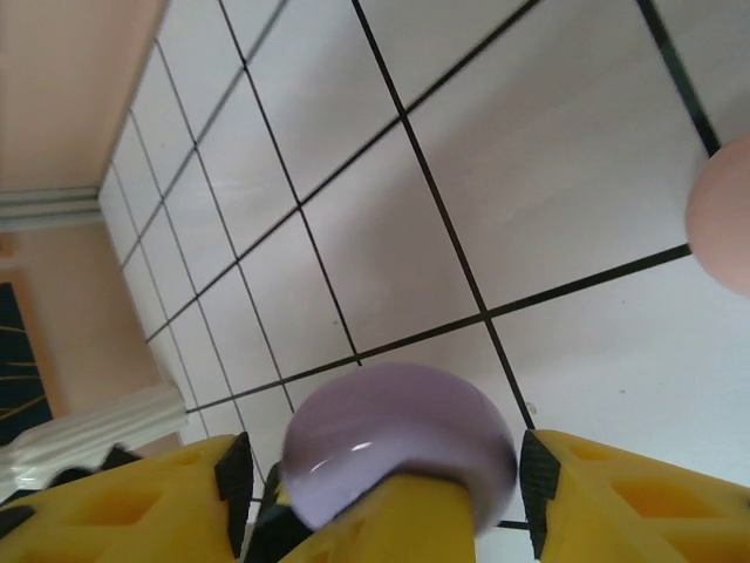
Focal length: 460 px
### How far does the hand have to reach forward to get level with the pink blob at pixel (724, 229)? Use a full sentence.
In the gripper's forward direction, the gap from the tips to the pink blob at pixel (724, 229) measures 4.9 centimetres.

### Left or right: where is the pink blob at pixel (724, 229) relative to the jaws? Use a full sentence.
From the hand's current position, the pink blob at pixel (724, 229) is to the right.

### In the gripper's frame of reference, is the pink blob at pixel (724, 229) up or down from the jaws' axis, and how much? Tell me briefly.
Go 3.1 centimetres up.

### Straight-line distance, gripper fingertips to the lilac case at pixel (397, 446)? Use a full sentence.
Measured at the fingertips, my distance to the lilac case at pixel (397, 446) is 1.5 centimetres.

